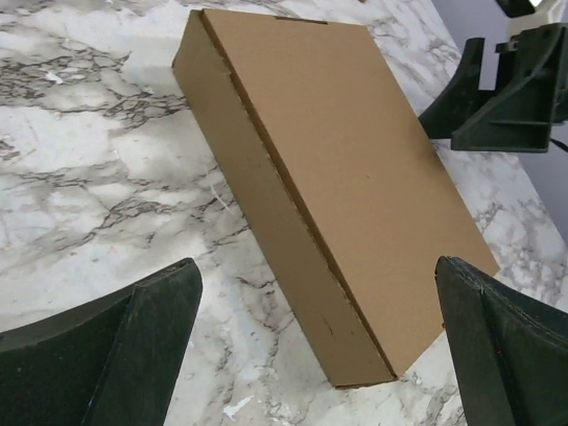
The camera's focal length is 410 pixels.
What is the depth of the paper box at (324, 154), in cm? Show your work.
Physical size ~ 25.8 cm
Edges: (251, 13), (426, 348)
Size in the image = sqrt((426 - 251)**2 + (348 - 13)**2) = 378 px
Distance = focal length * physical size / size in the image = 410 * 25.8 / 378 = 28.0 cm
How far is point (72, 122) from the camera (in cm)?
24.0
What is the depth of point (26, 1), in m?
0.25
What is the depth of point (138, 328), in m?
0.10
